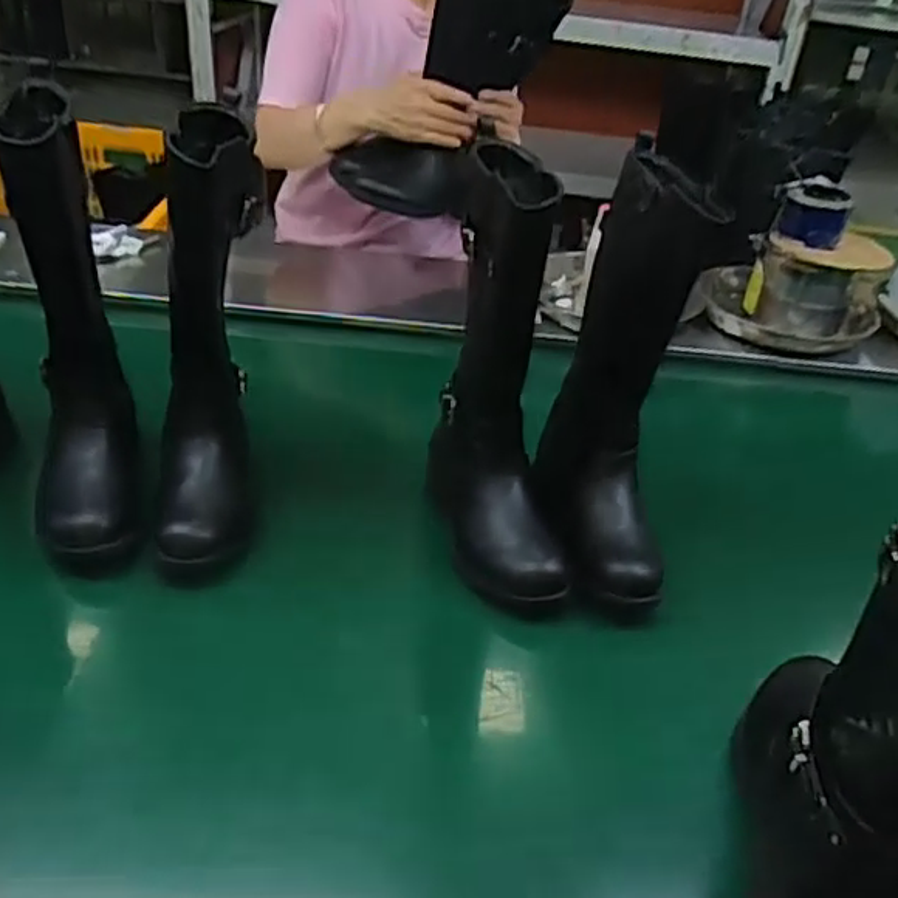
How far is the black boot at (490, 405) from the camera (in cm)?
71.0
